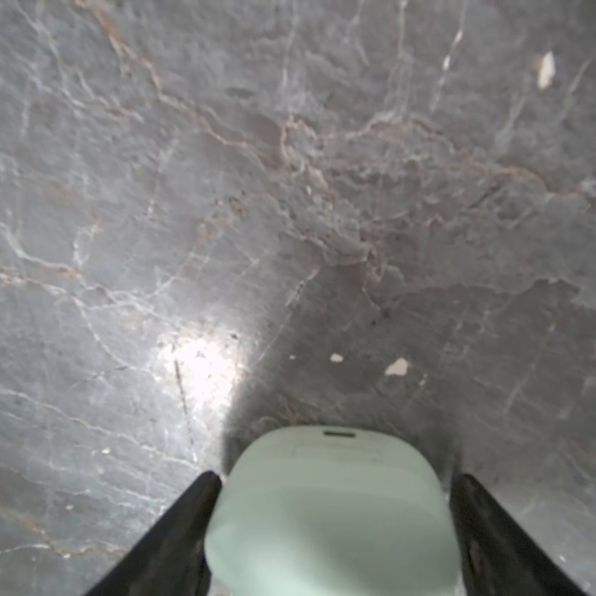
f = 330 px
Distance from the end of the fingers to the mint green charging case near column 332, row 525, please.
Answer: 22 millimetres
